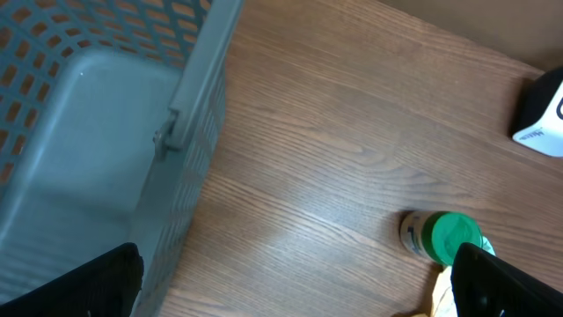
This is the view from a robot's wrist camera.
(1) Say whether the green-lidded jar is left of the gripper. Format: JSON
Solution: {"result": false}
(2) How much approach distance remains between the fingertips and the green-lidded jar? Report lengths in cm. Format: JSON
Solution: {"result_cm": 16}
